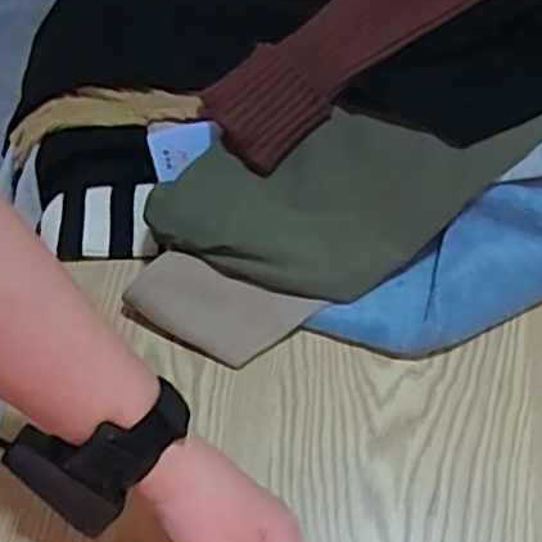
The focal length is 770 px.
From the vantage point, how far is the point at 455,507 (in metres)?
0.484

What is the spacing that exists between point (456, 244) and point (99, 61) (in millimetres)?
419

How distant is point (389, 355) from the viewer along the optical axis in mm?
547

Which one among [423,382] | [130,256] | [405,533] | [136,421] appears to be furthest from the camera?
[130,256]

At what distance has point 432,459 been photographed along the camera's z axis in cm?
50.4

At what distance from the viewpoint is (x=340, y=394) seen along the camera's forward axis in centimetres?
53.4

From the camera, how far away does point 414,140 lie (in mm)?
574

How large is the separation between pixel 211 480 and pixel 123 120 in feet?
1.090

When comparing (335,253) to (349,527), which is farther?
(335,253)

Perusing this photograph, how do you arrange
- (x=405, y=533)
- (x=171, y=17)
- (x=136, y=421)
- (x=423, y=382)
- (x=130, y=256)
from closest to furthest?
(x=136, y=421), (x=405, y=533), (x=423, y=382), (x=130, y=256), (x=171, y=17)

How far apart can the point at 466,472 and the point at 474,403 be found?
52 millimetres

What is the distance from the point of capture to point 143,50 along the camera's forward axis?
74.9 centimetres

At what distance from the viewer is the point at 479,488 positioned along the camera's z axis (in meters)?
0.492

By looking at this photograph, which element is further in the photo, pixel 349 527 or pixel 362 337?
pixel 362 337

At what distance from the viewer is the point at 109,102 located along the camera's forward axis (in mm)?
632

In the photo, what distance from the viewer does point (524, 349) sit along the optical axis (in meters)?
0.553

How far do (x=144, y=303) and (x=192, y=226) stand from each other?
0.211ft

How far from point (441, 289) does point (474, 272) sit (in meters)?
0.027

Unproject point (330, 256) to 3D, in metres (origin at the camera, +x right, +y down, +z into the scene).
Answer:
(0.044, -0.010, 0.565)

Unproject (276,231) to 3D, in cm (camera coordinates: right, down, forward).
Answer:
(0.4, -2.7, 56.1)

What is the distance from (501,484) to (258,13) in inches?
16.45

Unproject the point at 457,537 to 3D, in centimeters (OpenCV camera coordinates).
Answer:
(11.8, 16.9, 47.4)

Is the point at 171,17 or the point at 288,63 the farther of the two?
the point at 171,17
